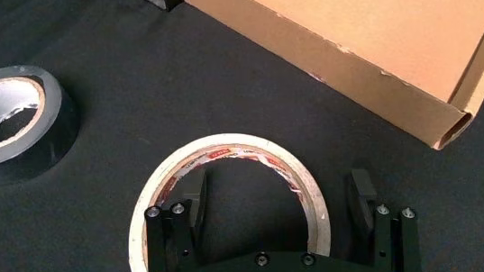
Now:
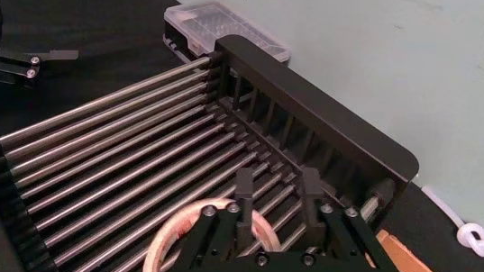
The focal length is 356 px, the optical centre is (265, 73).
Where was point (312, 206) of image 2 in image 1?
on the gripper
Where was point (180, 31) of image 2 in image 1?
out of view
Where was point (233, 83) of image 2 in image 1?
out of view
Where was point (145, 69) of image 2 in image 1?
out of view
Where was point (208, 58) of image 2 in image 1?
out of view
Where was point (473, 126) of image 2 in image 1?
out of view
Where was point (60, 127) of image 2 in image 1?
out of view
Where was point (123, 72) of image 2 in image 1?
out of view
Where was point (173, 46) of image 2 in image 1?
out of view
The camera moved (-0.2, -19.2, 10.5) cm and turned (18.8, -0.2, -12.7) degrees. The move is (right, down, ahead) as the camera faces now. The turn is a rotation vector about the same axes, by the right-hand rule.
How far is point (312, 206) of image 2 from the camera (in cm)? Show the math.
In image 1: it moves with the camera, so can't triangulate
Depth: about 16.0 cm
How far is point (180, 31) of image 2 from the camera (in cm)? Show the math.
In image 1: out of view, so can't triangulate
Depth: about 45.1 cm
